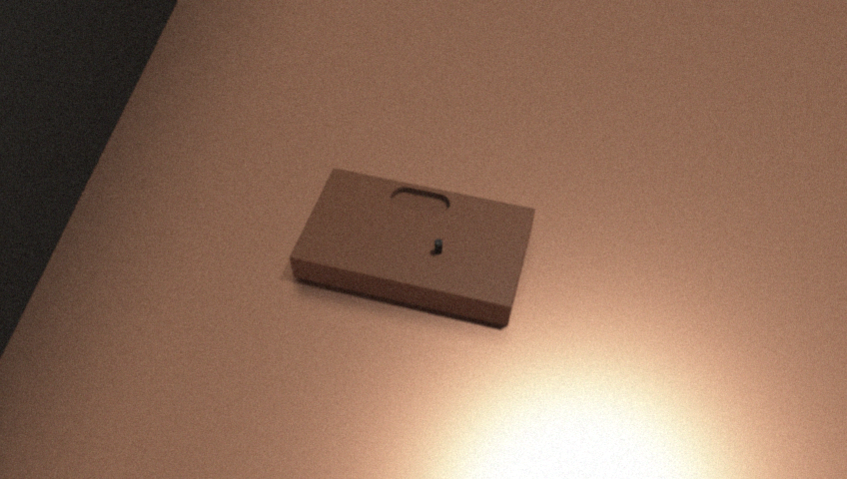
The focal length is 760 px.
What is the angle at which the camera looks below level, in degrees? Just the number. 51
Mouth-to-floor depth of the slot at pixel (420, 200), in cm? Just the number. 0.7
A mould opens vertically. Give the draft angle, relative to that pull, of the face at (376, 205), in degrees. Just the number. 90
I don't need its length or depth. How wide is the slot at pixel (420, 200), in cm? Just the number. 2.4
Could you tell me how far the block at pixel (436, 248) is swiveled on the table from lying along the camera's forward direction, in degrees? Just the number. 74
